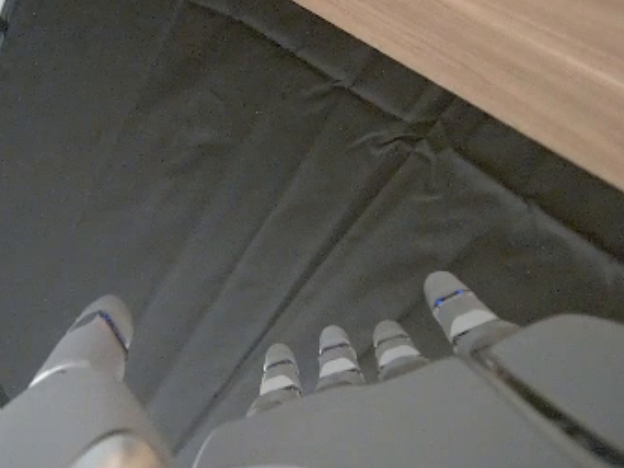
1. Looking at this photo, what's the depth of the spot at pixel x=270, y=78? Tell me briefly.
It's about 0.565 m away.
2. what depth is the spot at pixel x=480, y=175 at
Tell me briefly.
It's about 0.495 m away.
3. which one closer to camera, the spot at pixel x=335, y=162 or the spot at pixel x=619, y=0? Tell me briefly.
The spot at pixel x=619, y=0 is closer to the camera.
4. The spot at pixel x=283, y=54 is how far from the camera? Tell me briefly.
0.564 m, roughly.
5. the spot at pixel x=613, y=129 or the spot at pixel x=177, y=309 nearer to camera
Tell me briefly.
The spot at pixel x=613, y=129 is closest.
